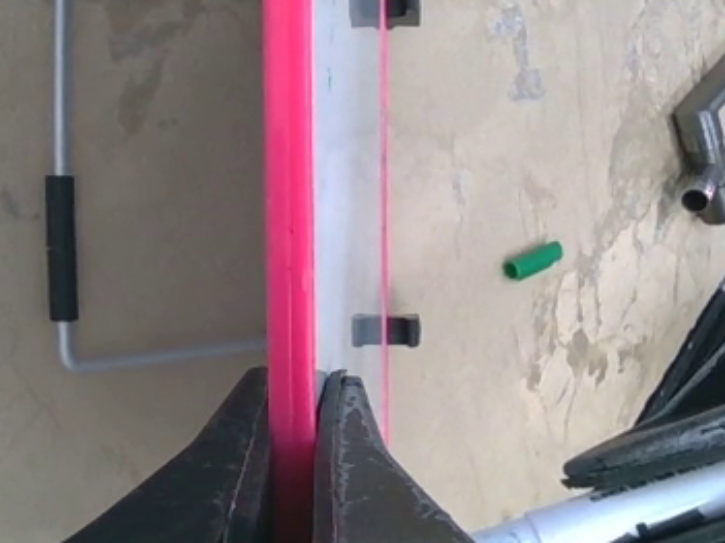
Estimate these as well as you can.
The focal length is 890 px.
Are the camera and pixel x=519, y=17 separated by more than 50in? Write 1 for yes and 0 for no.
0
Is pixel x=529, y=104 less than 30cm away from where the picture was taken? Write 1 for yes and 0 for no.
0
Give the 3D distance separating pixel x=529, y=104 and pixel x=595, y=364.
17.5cm
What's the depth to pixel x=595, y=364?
56.8cm
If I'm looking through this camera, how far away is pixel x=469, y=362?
48.5cm
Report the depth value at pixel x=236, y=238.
37.8cm
